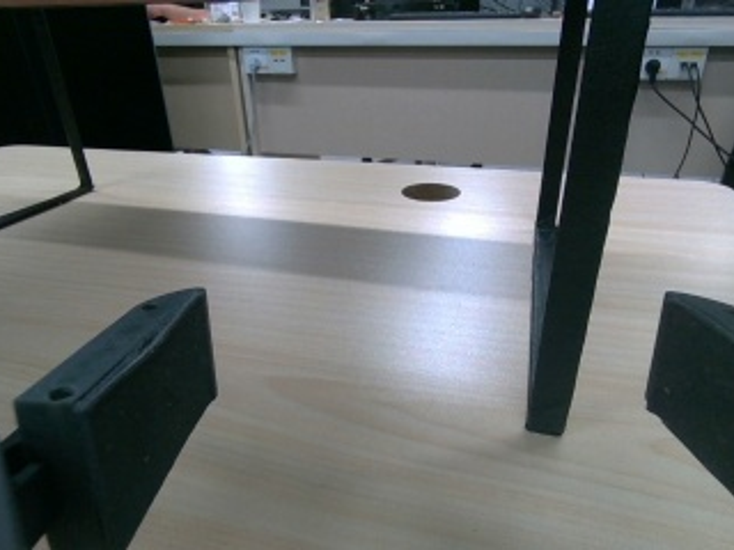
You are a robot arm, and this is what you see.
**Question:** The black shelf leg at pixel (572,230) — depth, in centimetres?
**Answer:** 8.1 centimetres

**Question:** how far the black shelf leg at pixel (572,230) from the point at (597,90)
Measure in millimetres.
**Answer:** 22 millimetres

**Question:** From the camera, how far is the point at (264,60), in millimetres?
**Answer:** 1004 millimetres

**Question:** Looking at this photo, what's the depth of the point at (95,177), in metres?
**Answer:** 0.269 metres

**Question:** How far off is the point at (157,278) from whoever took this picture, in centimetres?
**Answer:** 16.4 centimetres

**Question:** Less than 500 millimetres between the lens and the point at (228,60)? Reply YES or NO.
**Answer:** NO

